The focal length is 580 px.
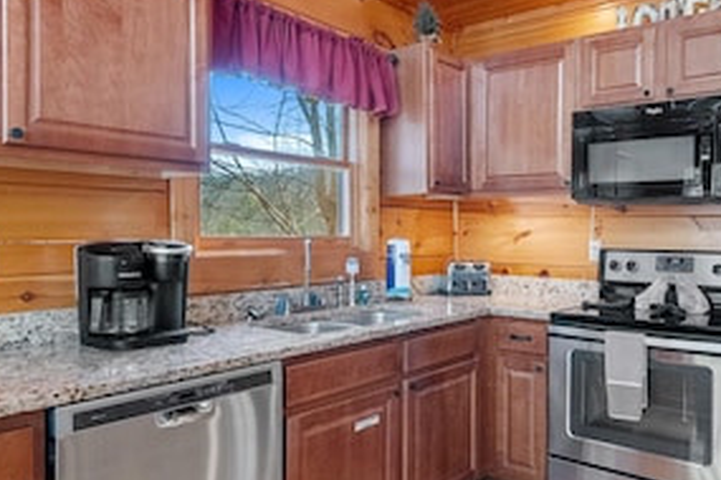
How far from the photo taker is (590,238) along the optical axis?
3.13m

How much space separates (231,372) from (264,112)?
1.49m

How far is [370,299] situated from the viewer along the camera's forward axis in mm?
3179

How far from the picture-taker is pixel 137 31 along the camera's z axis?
2009 millimetres

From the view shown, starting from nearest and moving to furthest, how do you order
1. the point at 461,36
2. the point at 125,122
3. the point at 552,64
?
the point at 125,122, the point at 552,64, the point at 461,36

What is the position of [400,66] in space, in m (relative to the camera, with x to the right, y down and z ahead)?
(0.27, -0.96, 3.29)

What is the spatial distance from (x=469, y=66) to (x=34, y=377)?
263cm

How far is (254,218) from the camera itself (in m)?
2.86

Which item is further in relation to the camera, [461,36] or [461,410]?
[461,36]

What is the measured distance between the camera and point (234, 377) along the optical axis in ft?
5.93

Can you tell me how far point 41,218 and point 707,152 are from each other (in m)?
2.59

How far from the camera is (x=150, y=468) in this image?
1.62 meters

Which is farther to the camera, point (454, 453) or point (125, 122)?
point (454, 453)

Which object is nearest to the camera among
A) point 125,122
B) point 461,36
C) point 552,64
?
point 125,122

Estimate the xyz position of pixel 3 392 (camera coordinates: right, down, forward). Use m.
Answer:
(-0.78, 0.35, 1.47)

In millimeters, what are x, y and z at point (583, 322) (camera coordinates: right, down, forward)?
(1000, 363, 2427)

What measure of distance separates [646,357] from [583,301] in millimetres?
810

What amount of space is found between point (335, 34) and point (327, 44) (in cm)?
9

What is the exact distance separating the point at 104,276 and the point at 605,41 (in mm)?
2442

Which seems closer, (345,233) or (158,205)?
(158,205)

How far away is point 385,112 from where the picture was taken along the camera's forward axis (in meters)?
3.24

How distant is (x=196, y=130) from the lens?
2.14 metres

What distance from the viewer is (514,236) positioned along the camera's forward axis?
3489 mm
